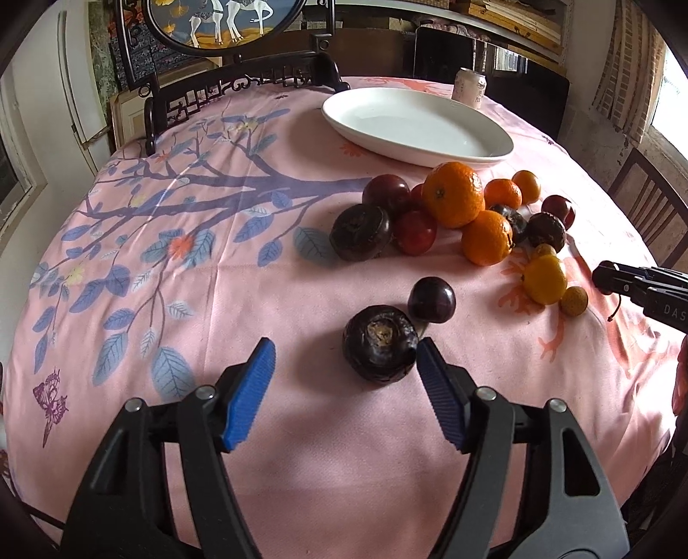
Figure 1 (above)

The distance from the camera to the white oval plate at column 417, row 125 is 12.7 in.
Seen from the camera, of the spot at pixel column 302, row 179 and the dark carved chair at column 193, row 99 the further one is the dark carved chair at column 193, row 99.
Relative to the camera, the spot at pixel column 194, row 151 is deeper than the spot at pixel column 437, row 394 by 8.1 in.
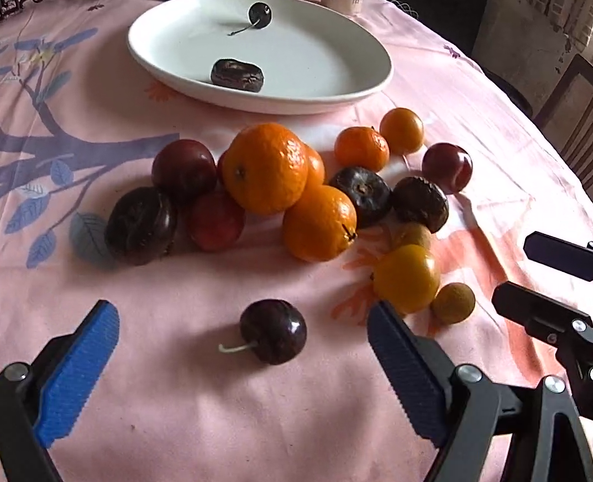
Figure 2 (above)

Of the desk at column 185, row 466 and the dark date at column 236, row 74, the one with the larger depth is the dark date.
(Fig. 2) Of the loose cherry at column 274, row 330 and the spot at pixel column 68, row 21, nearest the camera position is the loose cherry at column 274, row 330.
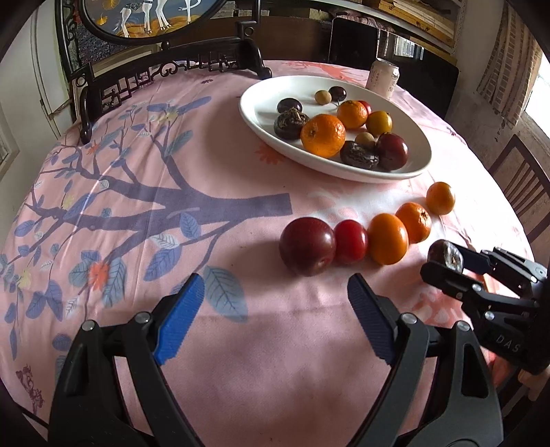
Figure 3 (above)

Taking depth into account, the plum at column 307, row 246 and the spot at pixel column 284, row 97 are 10.1 in apart.
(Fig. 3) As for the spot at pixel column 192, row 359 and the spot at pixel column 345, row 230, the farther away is the spot at pixel column 345, row 230.
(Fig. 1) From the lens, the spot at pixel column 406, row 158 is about 9.3 in away.
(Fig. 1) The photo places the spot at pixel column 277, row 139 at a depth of 11.2 in.
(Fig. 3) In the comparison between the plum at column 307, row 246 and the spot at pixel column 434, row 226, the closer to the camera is the plum at column 307, row 246.
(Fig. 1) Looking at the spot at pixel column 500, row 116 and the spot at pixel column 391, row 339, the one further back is the spot at pixel column 500, row 116.
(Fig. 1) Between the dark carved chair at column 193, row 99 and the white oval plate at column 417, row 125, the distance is 15.6 in.
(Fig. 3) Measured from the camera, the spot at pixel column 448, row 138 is 11.8 in away.
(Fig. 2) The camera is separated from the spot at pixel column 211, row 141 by 8.8 in.
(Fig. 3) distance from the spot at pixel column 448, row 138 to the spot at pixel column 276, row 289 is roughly 17.3 in
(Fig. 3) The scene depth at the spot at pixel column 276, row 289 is 5.4 in.
